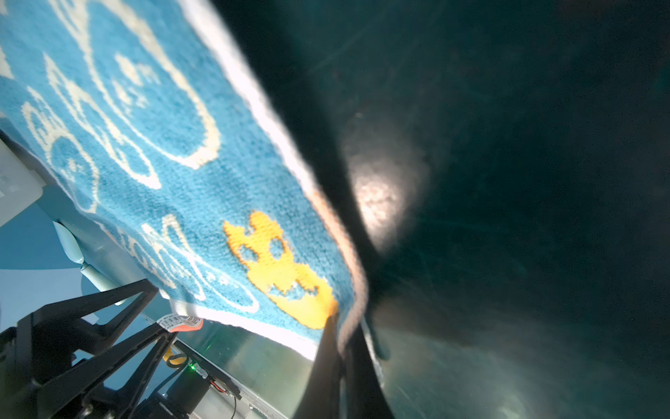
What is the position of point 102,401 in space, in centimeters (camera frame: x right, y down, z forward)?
(-17.0, 14.0, 17.1)

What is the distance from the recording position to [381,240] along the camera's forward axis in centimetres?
6.4

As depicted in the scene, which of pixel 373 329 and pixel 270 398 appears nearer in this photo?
pixel 373 329

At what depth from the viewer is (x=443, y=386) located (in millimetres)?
88

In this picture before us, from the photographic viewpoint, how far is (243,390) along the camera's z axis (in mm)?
396

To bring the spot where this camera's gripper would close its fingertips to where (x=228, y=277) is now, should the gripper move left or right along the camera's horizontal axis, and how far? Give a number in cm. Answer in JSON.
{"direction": "left", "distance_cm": 5.3}

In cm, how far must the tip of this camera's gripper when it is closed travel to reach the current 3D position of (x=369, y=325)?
1.4

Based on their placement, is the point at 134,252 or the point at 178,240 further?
the point at 134,252

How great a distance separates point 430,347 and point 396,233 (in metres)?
0.046

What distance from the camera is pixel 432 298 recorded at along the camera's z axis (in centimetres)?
6.6

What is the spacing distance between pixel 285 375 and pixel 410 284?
0.189 metres

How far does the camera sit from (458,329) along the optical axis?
6.8 cm

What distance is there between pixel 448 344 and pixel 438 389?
0.031 m

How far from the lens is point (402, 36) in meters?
0.039

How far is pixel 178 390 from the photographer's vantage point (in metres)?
0.435

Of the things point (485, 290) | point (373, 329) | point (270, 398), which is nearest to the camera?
point (485, 290)

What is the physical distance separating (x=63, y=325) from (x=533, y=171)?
0.310 m

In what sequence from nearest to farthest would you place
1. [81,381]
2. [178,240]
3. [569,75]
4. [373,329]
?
1. [569,75]
2. [373,329]
3. [178,240]
4. [81,381]

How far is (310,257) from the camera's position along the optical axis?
81 millimetres

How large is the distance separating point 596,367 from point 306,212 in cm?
7.6

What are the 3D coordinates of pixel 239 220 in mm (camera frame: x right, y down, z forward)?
(-36, 9, 87)

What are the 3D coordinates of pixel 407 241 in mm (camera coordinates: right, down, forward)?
(18, 11, 60)

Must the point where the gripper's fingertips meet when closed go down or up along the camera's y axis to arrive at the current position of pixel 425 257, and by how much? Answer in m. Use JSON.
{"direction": "up", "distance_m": 0.035}

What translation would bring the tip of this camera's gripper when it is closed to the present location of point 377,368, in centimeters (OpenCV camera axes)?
(1.9, 2.3, 1.1)

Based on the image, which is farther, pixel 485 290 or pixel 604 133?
pixel 485 290

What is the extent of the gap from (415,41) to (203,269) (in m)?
0.134

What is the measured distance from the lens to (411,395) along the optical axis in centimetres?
10.4
